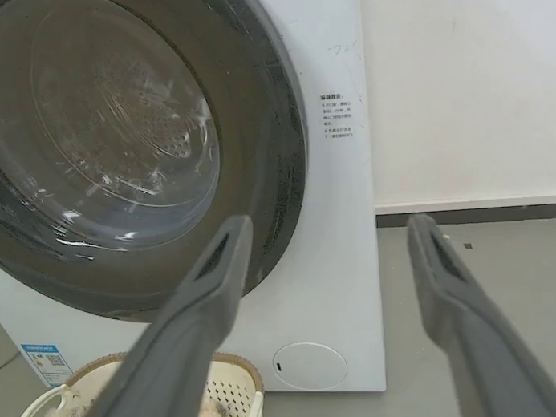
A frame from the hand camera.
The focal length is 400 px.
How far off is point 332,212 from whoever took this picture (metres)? Maybe 0.46 m.
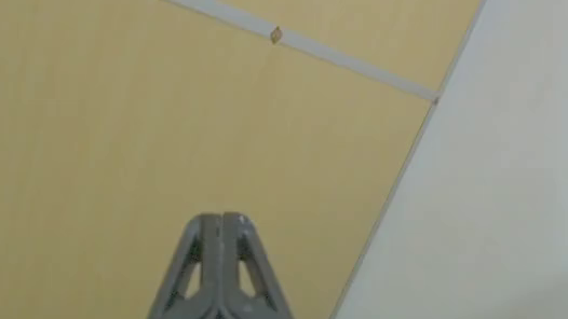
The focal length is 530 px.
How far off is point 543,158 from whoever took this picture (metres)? Maybe 0.98 m.
